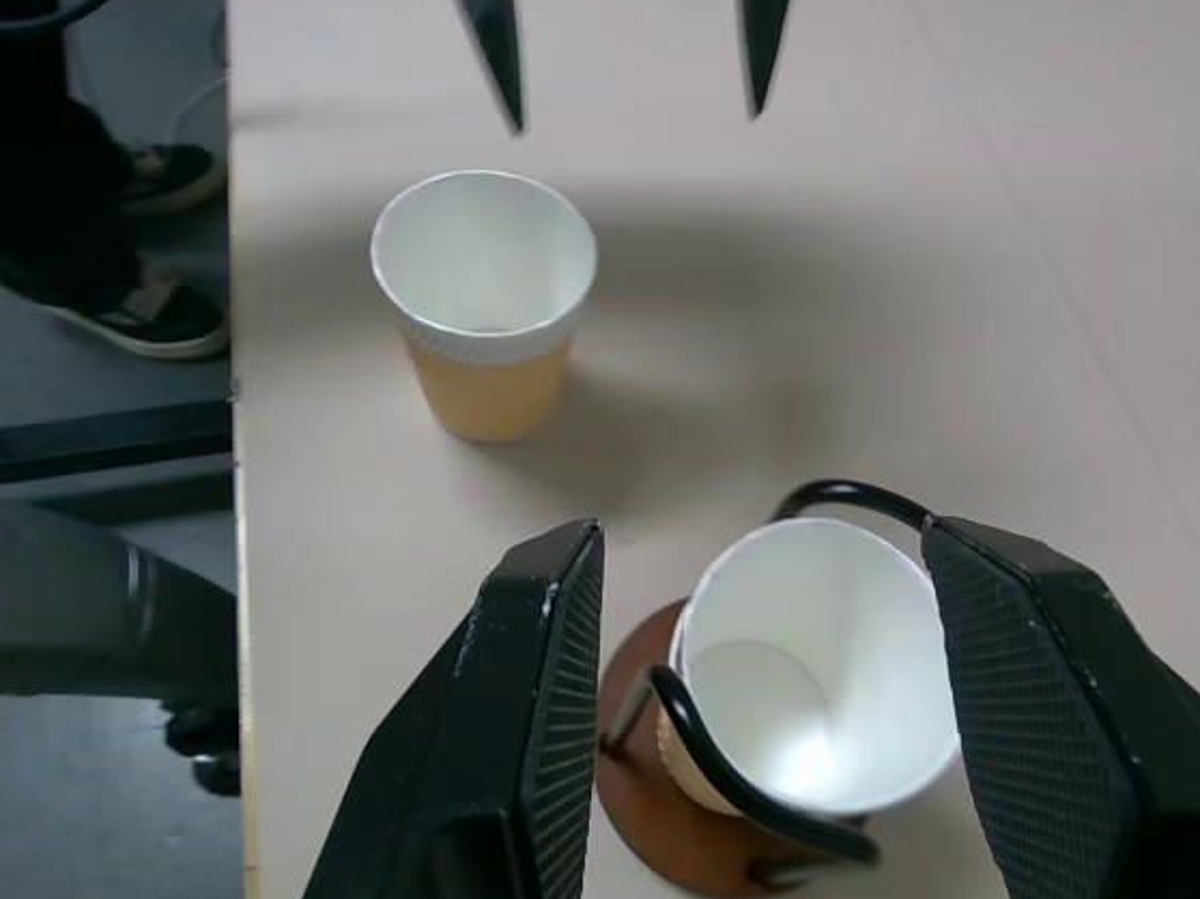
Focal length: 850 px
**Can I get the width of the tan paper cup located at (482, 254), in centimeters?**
7.0 cm

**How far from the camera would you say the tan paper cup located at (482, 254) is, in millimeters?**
326 mm

